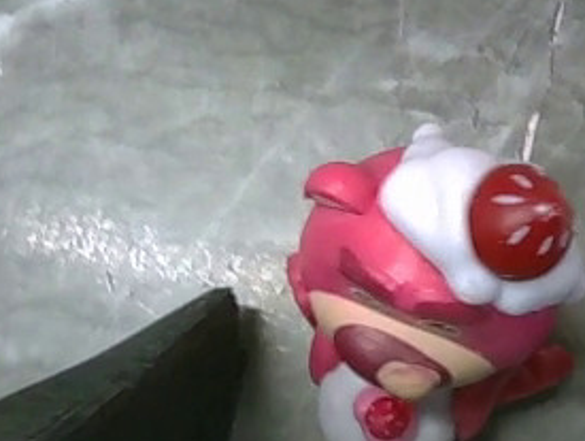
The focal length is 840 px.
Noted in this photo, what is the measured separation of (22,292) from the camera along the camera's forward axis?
16.7 centimetres

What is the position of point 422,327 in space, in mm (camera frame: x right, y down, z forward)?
(16, 13, 103)

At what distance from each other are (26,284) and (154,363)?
6.2cm

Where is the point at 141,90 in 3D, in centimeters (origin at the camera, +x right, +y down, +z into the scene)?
(-2.9, -2.6, 17.3)

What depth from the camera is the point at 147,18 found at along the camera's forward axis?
176mm

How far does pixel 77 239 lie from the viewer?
0.549 ft

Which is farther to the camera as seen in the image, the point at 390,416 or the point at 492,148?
the point at 492,148

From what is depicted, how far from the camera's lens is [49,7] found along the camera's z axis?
181 millimetres

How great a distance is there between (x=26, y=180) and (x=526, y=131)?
0.10 metres

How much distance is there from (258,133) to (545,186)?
0.08 meters

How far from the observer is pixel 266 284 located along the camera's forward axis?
15.9 centimetres

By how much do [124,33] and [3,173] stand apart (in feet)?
0.12

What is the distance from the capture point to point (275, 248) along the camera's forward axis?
0.526ft

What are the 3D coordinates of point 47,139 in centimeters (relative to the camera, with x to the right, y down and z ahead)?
(-4.7, -1.6, 17.4)

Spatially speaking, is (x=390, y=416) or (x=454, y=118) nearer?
(x=390, y=416)

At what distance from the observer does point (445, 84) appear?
0.16m

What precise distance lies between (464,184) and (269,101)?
80 mm

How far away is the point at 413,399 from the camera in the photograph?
10.9cm

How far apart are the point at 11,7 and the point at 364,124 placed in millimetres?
77

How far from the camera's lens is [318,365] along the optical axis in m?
0.13
